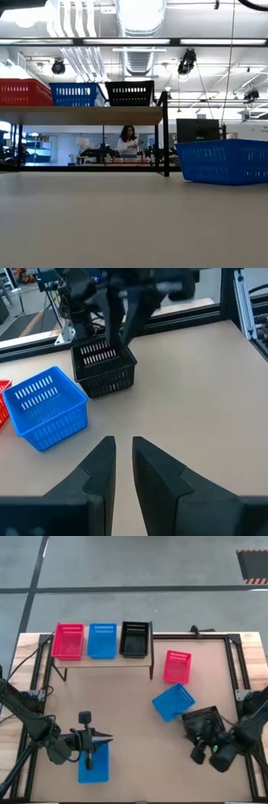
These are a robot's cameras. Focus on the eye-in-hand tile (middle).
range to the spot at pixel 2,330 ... 3281 mm
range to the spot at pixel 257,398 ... 391 mm
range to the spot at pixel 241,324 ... 555 mm
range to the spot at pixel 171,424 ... 373 mm
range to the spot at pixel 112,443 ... 97 mm
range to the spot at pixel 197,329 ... 606 mm
